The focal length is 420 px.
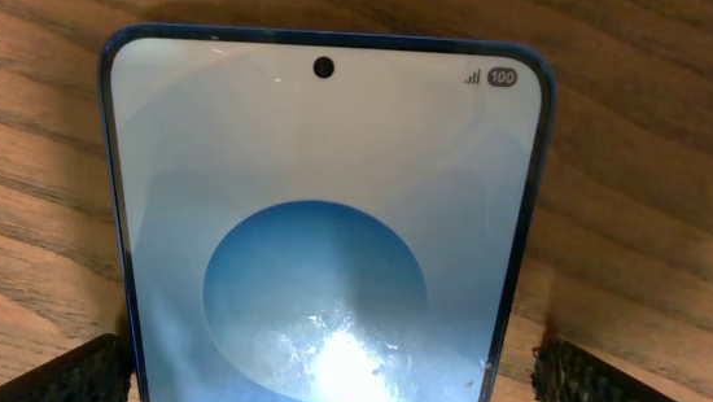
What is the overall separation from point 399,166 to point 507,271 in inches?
1.16

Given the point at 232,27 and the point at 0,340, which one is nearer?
the point at 232,27

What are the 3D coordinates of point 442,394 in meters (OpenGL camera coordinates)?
(0.018, -0.041, -0.089)

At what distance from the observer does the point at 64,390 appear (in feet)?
0.23

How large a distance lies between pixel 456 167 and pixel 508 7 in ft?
0.10

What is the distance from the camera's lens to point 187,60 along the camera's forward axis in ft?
0.22

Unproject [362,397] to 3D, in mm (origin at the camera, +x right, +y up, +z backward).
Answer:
(1, -42, -88)

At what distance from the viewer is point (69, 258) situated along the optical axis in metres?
0.09

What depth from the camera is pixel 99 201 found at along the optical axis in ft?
0.27

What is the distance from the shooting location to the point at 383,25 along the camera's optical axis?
7.4 centimetres

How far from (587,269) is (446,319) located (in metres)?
0.03

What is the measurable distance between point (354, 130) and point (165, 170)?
34 mm

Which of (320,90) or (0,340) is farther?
(0,340)

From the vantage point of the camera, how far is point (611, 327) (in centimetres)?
9.4

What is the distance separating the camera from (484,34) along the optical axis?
75 mm

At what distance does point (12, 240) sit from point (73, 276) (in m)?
0.01

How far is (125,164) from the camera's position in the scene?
0.236ft

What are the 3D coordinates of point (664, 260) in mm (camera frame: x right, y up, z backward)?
(64, -12, -90)

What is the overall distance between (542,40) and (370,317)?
5.9cm

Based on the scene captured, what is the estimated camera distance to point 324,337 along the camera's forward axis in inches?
3.29
